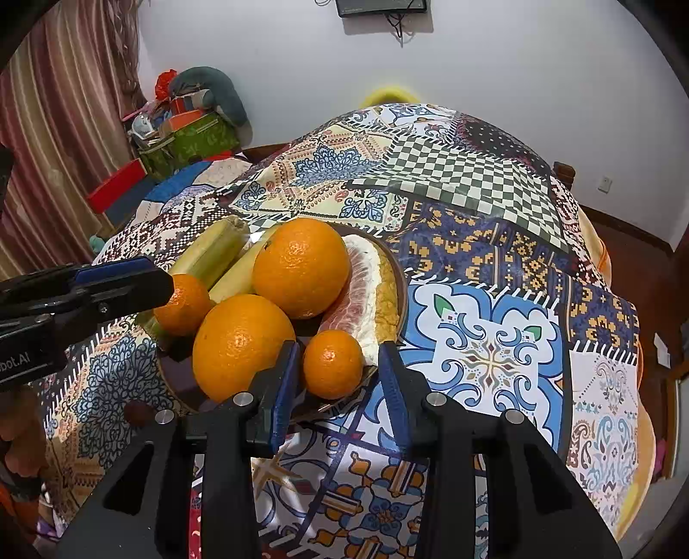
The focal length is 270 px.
Give the depth of the spot at (x=454, y=324) relative to the camera. Answer in millimeters. Just the number.
Answer: 163
Distance from the spot at (x=359, y=466) to the patterned tablecloth at (x=495, y=357)? Answer in millimeters. Just the number.
Answer: 102
Would you say the spot at (x=127, y=144) or the patterned tablecloth at (x=495, y=357) is farther from the camera?
Answer: spot at (x=127, y=144)
What's the camera's distance to the spot at (x=280, y=332)? Answer in millimeters. Just the number.
Answer: 126
Estimate, in the real 3D scene, the distance from the spot at (x=518, y=313) to the spot at (x=280, y=332). Answer in millimeters. Just the number.
Answer: 162
How far back from the lens is the spot at (x=429, y=284)? Answer in millimeters. Just the number.
Answer: 186
